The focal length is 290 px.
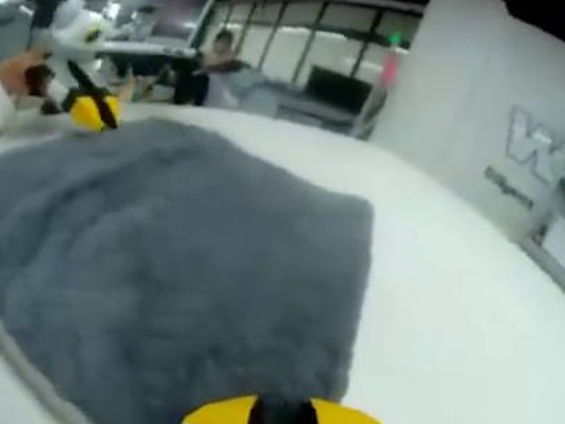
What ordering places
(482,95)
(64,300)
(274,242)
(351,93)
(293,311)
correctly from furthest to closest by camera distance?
(351,93), (482,95), (274,242), (293,311), (64,300)

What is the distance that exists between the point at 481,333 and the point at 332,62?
412.2cm

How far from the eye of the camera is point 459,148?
2250mm

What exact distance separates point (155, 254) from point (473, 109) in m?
2.80

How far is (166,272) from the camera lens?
144 mm

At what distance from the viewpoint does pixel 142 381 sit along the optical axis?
3.61 inches

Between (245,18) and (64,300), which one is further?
(245,18)

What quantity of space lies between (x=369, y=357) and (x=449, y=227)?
430 mm

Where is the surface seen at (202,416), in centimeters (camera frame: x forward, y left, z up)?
(7.5, 2.6, -6.5)

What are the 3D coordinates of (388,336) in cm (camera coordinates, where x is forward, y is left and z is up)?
(17.8, -7.4, -8.3)

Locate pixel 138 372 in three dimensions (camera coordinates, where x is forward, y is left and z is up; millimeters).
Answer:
(94, 59, -62)

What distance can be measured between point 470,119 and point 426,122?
1.404 feet

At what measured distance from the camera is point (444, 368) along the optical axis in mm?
165

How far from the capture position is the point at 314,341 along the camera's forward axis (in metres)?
0.14

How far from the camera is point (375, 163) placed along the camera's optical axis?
71.6 cm

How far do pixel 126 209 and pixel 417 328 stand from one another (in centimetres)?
22.9

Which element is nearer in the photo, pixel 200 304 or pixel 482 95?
pixel 200 304

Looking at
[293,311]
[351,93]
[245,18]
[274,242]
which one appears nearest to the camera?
[293,311]

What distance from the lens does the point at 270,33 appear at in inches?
171.08

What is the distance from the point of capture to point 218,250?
0.17 meters

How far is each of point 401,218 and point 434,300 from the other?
0.18 m

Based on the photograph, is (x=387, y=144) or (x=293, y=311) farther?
(x=387, y=144)

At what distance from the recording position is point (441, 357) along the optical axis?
175 millimetres
